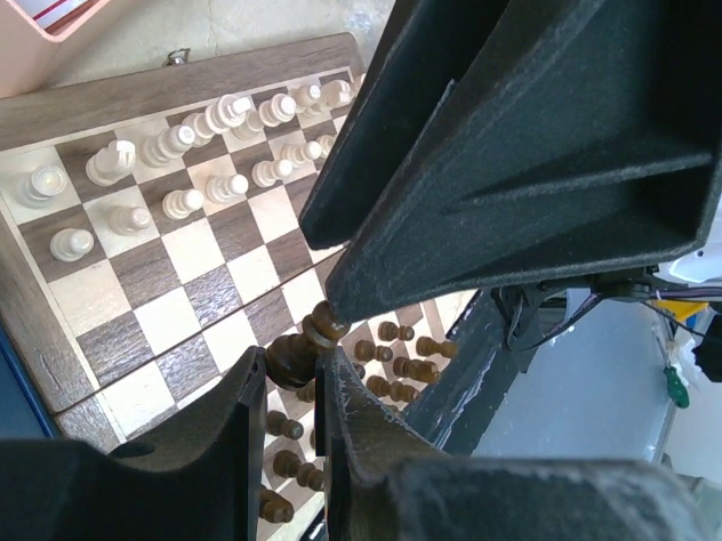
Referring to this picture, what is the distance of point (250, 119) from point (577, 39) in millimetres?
231

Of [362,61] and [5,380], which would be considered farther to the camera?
[362,61]

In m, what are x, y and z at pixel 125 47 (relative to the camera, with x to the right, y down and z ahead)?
(-0.136, -0.129, 0.273)

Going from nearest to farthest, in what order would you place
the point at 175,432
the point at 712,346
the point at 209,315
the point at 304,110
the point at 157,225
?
the point at 175,432 → the point at 157,225 → the point at 209,315 → the point at 304,110 → the point at 712,346

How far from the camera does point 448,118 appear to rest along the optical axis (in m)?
0.094

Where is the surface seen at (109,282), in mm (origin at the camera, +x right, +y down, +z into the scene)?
(-129, 6, 241)

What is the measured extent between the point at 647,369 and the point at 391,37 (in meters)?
0.909

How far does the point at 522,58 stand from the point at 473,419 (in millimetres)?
464

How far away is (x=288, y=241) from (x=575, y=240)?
9.02 inches

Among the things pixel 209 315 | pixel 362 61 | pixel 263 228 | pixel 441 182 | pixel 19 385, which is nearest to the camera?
pixel 441 182

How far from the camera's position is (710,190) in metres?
0.097

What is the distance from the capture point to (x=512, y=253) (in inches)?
4.55

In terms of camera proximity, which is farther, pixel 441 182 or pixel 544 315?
pixel 544 315

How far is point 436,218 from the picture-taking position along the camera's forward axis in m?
0.106

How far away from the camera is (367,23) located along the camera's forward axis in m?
0.416

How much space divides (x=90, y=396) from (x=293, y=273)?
140 millimetres

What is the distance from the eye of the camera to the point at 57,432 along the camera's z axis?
0.730ft

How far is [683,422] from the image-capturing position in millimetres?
1842

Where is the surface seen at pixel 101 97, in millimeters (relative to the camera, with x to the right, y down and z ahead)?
(-133, -88, 241)

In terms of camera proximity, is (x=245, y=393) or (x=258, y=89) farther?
(x=258, y=89)

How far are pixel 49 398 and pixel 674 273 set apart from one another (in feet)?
1.580

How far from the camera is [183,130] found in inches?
9.32

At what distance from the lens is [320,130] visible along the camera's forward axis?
1.128 feet
